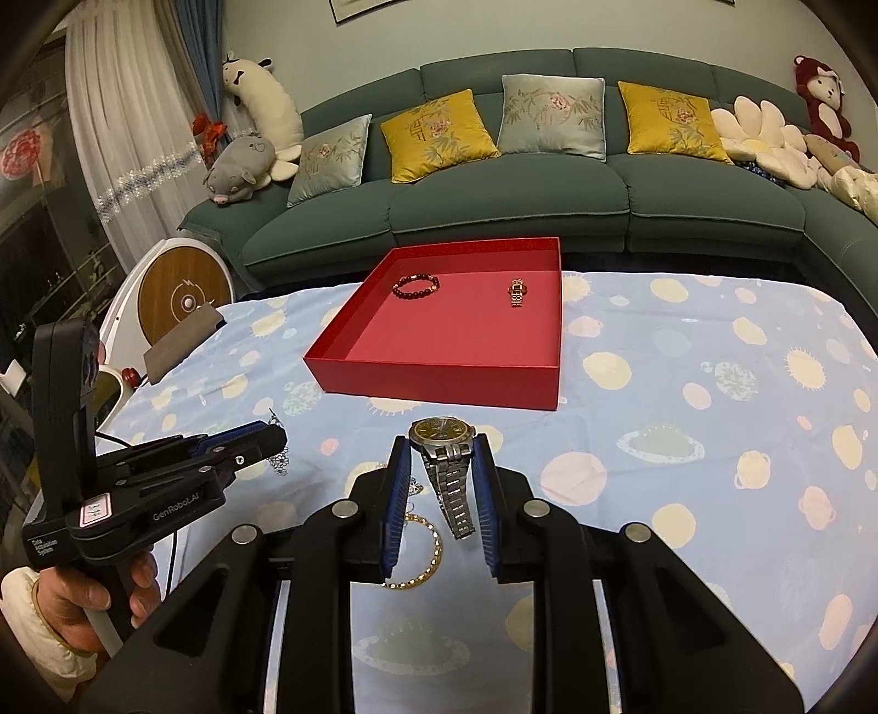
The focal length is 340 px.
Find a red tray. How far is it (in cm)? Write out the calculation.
Pixel: (455, 345)
Edge pixels: (336, 315), (561, 324)
Span in the image = √((561 - 336)² + (324 - 315)²) = 225 px
Actual span ≈ 25.2 cm
Depth = focal length · actual span / span in the image = 340 · 25.2 / 225 = 38.1 cm
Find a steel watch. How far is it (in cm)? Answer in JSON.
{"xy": [443, 440], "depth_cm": 11.8}
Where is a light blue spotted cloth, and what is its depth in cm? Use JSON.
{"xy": [714, 412], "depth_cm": 21.4}
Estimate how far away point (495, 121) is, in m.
1.115
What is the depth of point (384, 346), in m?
0.388
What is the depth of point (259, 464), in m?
0.292
